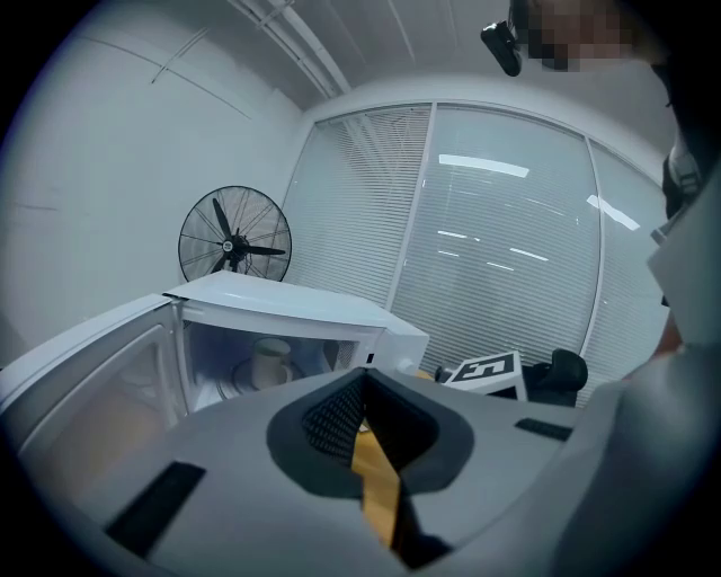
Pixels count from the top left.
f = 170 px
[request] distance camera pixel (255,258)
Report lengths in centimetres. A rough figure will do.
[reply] 106 cm
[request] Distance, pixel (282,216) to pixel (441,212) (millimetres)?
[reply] 923 mm
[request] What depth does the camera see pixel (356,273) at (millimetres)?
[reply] 983 mm
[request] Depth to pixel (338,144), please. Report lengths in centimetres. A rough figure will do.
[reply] 110 cm
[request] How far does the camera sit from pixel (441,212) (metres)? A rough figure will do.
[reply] 0.79 m
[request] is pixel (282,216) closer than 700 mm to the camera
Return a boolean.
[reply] false
